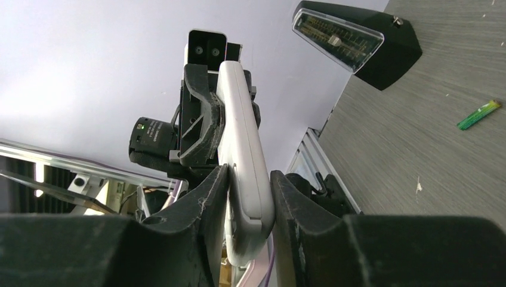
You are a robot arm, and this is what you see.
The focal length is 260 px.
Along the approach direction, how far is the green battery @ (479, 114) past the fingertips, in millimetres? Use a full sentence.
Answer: Projected onto the approach axis, the distance from the fingertips to the green battery @ (479, 114) comes to 126 mm.
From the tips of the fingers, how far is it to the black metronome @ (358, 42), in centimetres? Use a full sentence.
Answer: The gap between the jaw tips and the black metronome @ (358, 42) is about 35.8 cm.
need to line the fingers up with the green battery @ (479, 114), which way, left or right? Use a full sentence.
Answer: To center on the green battery @ (479, 114), the arm must translate right.
